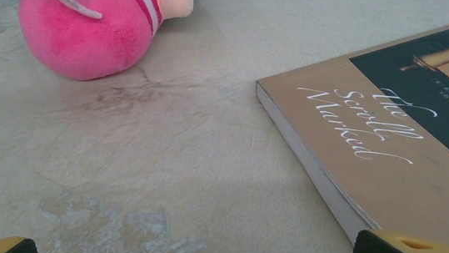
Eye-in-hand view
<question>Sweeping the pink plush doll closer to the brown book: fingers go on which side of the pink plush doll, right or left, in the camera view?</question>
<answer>Left.</answer>
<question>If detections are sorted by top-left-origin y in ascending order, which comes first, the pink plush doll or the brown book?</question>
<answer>The pink plush doll.</answer>
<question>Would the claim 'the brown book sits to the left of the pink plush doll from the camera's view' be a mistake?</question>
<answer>Yes.</answer>
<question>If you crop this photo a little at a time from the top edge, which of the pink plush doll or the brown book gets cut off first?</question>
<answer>The pink plush doll.</answer>
